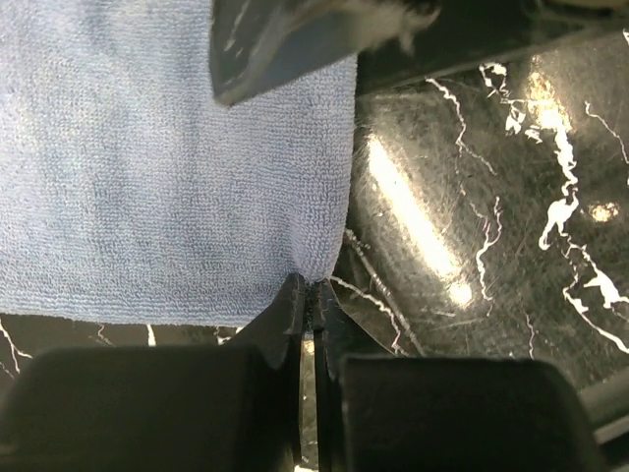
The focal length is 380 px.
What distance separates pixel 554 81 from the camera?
140mm

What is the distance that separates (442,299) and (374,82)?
3.58 inches

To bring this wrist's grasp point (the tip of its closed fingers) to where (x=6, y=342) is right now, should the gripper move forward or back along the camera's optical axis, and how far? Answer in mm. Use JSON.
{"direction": "forward", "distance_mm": 23}

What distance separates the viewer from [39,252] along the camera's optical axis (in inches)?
5.79

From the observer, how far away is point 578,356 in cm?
16.4

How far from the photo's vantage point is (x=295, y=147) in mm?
130

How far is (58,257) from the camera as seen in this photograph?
0.482 feet

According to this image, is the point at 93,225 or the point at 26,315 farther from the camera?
the point at 26,315

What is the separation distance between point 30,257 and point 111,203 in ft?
0.13

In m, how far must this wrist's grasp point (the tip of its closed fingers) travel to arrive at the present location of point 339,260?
0.02

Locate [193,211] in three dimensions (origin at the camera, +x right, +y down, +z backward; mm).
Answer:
(-45, -10, -141)

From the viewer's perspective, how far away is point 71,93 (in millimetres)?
136

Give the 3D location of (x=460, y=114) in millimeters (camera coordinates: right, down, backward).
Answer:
(55, -47, -144)

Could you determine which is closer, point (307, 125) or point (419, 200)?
point (307, 125)

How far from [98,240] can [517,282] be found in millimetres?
168

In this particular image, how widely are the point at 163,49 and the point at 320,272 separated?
9.5 cm

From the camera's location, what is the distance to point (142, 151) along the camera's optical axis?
0.14 metres

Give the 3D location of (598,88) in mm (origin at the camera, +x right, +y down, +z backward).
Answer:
(105, -56, -141)

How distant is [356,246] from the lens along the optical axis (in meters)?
0.16

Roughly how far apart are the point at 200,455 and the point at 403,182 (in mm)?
128

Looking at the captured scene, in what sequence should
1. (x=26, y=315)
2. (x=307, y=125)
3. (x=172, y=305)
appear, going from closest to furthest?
1. (x=307, y=125)
2. (x=172, y=305)
3. (x=26, y=315)

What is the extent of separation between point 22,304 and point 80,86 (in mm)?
89

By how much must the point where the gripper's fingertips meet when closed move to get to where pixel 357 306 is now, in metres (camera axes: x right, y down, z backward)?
(0.019, 0.009, -0.013)

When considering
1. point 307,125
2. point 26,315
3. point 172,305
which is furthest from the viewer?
point 26,315

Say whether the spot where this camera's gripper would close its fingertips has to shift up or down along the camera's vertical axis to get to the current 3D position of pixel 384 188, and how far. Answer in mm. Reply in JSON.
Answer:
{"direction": "up", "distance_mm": 40}

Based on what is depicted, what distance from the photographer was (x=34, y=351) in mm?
173

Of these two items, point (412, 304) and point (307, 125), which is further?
point (412, 304)
